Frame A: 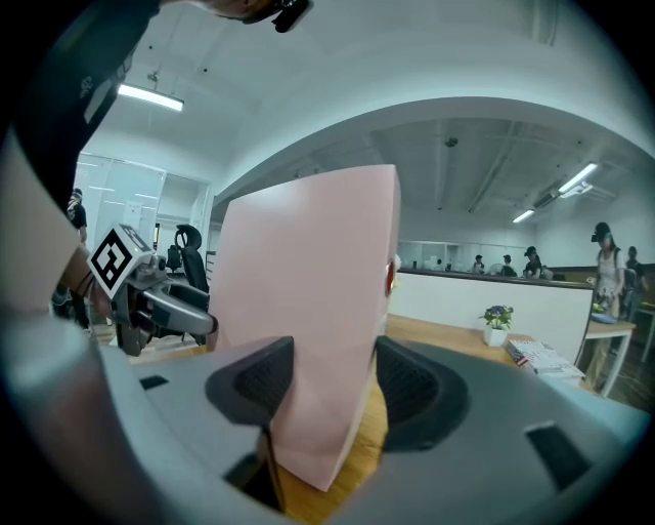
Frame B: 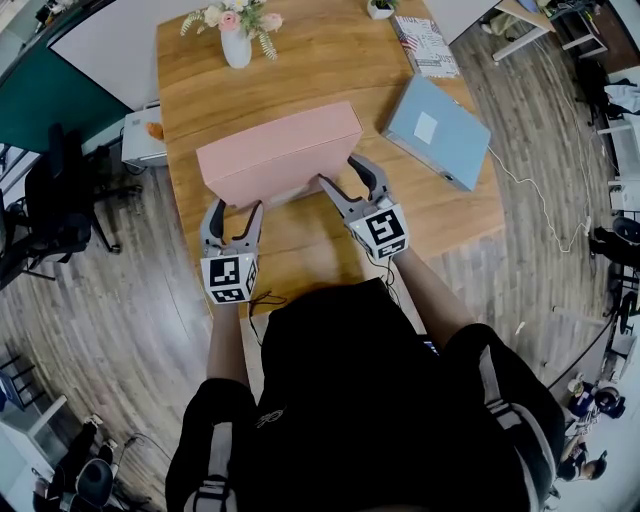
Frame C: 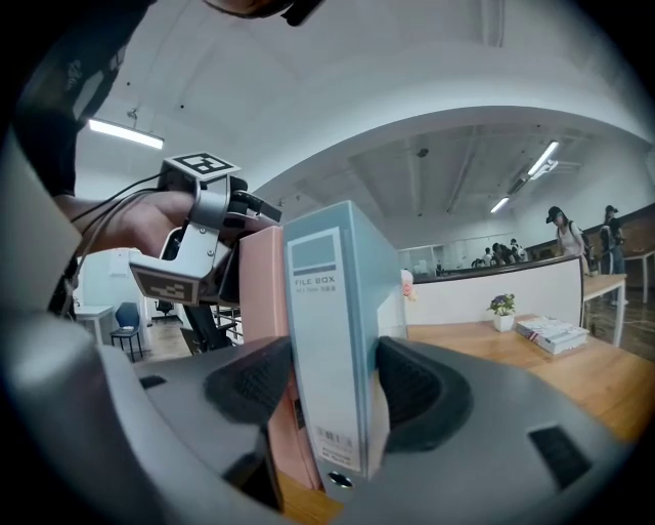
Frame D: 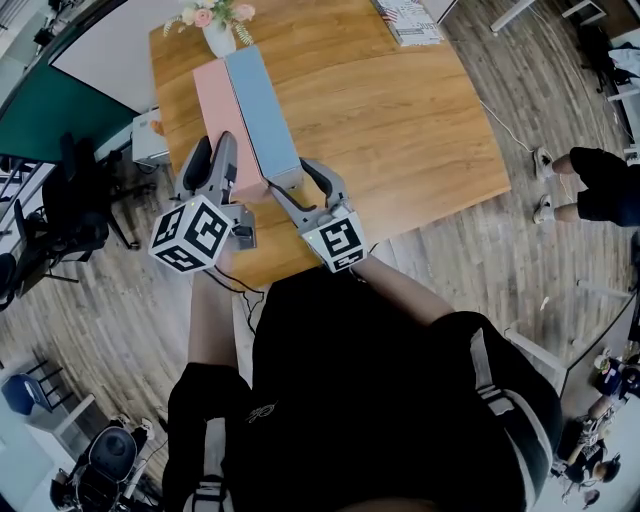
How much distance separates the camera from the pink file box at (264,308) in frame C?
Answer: 12 centimetres
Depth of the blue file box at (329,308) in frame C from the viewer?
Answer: 8 centimetres
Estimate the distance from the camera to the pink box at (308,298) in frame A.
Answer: 10 centimetres
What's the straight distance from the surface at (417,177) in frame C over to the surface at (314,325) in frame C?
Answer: 462 centimetres
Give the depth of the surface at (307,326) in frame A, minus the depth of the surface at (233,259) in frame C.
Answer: -4 centimetres
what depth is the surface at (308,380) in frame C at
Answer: 9 centimetres
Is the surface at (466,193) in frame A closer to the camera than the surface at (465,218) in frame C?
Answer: yep
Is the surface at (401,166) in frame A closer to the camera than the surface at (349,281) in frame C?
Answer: nope
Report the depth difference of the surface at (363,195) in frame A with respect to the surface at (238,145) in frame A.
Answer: -224 centimetres
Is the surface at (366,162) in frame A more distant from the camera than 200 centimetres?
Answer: yep
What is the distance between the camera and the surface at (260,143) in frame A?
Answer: 181 centimetres
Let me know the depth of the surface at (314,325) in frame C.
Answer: 9 centimetres
